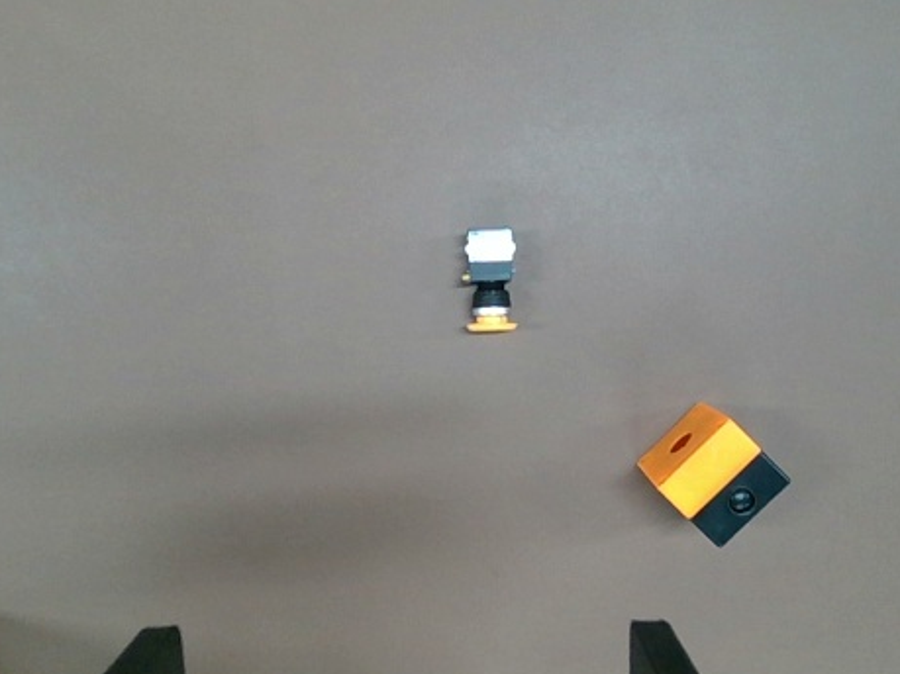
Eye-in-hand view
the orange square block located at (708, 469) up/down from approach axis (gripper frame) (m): down by 0.060
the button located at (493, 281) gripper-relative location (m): right by 0.041; up by 0.072; forward by 0.422
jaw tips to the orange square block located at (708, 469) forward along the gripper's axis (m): 0.367
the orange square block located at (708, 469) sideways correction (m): right by 0.192
